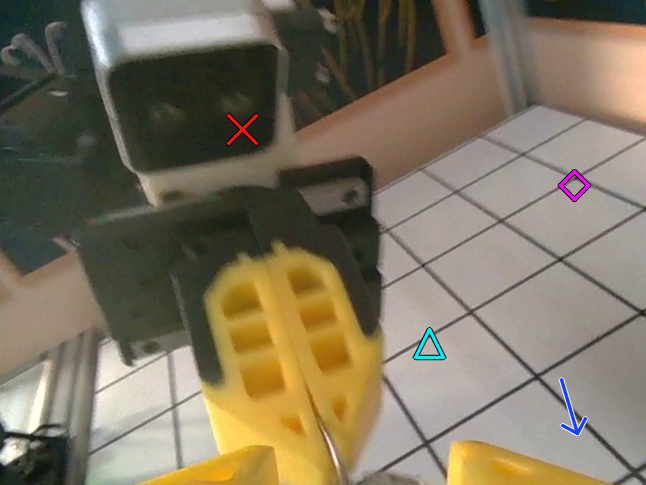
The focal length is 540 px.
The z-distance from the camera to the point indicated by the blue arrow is 0.353 metres.
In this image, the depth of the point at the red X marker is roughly 0.150 metres.
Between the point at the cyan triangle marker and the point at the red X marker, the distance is 0.372 metres.
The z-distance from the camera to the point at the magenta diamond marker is 0.584 metres.
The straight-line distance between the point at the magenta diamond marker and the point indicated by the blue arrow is 0.319 metres.
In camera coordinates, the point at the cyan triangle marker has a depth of 0.481 metres.
